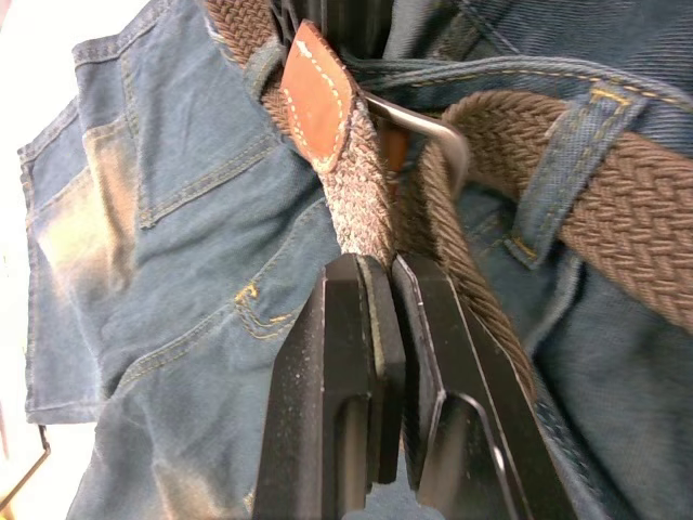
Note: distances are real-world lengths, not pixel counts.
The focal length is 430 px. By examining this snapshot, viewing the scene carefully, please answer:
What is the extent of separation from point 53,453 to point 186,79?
36.3 cm

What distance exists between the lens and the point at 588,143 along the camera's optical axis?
0.353 feet

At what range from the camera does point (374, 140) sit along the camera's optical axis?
9.9 centimetres

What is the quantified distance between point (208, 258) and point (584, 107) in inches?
7.78

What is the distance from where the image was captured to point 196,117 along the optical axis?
26.9cm

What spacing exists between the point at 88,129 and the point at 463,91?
317 millimetres

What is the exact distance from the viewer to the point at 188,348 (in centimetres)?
24.3

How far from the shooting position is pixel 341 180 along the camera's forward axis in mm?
112

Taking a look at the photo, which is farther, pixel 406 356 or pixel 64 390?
pixel 64 390

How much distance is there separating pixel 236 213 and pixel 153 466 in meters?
0.153

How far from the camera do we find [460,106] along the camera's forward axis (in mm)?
119

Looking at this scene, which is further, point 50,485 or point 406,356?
point 50,485

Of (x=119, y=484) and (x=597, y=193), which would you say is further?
(x=119, y=484)

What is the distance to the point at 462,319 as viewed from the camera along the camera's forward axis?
68 millimetres

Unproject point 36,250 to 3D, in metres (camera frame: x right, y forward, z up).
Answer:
(-0.308, 0.427, 0.007)

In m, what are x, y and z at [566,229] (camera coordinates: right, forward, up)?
(0.063, 0.120, 0.008)

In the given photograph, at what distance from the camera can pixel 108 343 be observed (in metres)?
0.282

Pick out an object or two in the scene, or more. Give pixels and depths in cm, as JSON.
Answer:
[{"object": "braided belt", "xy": [639, 228], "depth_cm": 10.3}]
